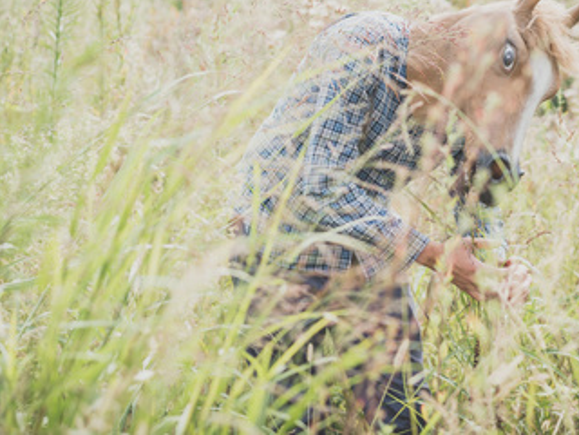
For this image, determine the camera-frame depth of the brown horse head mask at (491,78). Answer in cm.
150.8
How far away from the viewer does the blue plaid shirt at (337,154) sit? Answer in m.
1.400
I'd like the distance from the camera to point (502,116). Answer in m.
1.488
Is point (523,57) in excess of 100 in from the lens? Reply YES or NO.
NO
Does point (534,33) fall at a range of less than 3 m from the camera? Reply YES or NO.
YES
